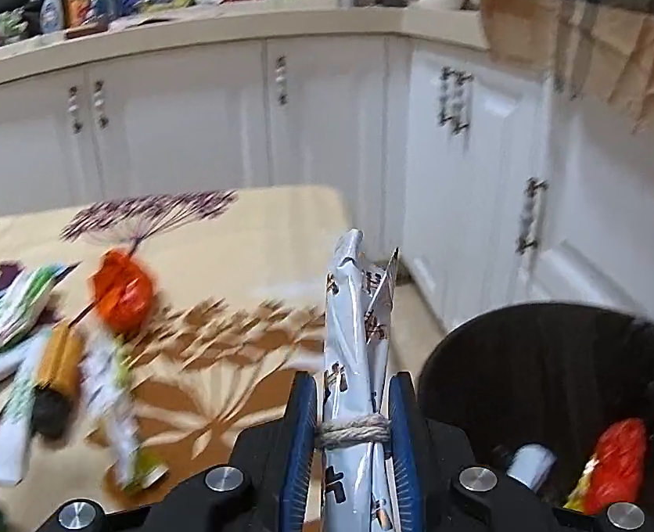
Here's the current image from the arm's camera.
Q1. Hey, which is nearer the camera, pixel (490,336) or pixel (333,444)?
[A] pixel (333,444) [B] pixel (490,336)
A1. A

Q2. Compute the norm of the vector from the black bin at pixel (580,359) to the twine-tied silver wrapper at pixel (357,414).
[A] 0.212 meters [B] 0.383 meters [C] 0.118 meters
A2. B

Q3. Is the twine-tied silver wrapper at pixel (357,414) or is pixel (111,192) the farther one from the camera?
[A] the twine-tied silver wrapper at pixel (357,414) [B] pixel (111,192)
A3. B

Q4. How far is pixel (347,365) from where the picture was taken?
[A] 0.020 meters [B] 0.036 meters [C] 0.120 meters [D] 0.066 meters
A4. C

Q5. What depth does the camera see pixel (173,473) at?
[A] 0.193 meters [B] 0.397 meters
A5. A

Q6. What's the distance to the black bin at pixel (580,359) from the camera position?
[A] 0.598 meters [B] 0.877 meters [C] 0.408 meters
A6. C

